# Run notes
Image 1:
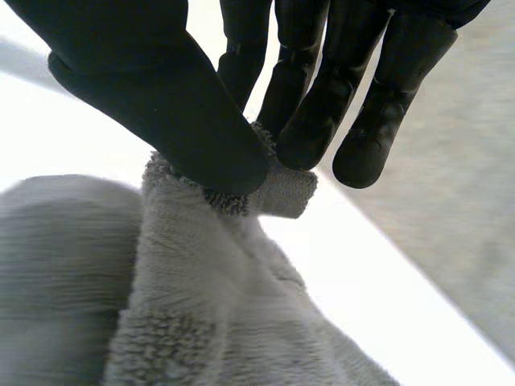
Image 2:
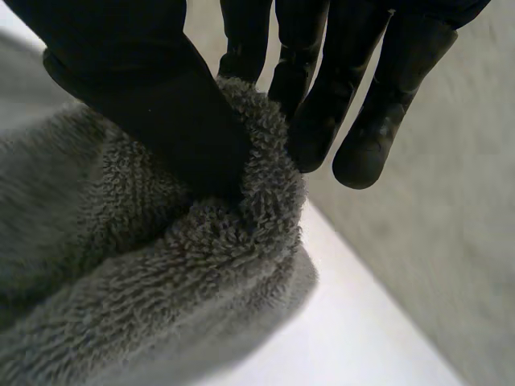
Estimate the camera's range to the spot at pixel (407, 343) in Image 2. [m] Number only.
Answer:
0.474
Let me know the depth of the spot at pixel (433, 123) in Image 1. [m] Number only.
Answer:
0.624
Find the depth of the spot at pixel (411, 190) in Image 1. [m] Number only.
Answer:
0.631
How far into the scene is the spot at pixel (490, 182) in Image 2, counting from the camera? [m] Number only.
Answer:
0.520
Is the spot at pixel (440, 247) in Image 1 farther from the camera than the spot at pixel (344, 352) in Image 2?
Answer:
yes
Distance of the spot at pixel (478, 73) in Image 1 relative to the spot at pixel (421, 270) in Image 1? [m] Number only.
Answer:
0.383
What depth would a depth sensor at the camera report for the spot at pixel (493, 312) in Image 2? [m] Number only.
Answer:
0.516
